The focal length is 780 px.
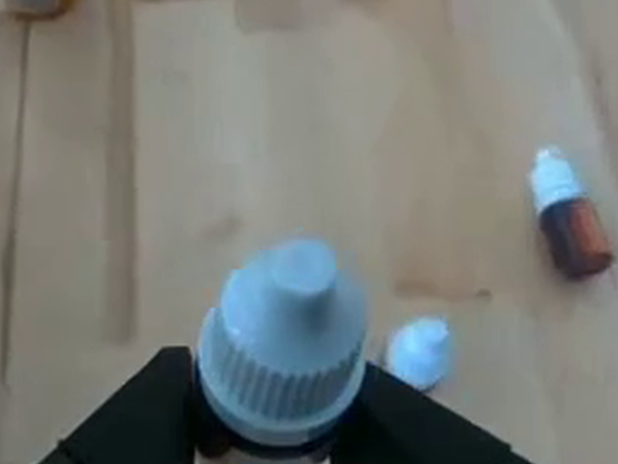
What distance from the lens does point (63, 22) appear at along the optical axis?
318 mm

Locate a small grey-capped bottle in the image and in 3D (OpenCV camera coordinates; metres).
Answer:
(272, 349), at (-0.004, 0.011, 0.073)

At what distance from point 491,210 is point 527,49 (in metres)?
0.08

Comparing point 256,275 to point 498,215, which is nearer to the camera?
point 256,275

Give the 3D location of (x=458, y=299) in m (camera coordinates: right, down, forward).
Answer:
(0.050, 0.023, 0.277)

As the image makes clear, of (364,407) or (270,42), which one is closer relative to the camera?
(364,407)

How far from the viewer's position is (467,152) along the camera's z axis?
30.7 centimetres

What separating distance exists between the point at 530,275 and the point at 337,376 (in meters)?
0.22

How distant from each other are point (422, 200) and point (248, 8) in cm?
11.3

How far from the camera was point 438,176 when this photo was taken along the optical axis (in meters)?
0.30

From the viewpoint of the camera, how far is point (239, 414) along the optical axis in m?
0.08

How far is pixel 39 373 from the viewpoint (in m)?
0.25

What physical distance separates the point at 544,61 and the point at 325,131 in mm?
96

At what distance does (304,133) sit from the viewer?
303 mm

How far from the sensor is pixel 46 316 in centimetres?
25.6

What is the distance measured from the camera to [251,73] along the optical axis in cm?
31.5

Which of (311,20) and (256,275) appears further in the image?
(311,20)

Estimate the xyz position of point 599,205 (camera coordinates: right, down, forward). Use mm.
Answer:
(104, -9, 302)
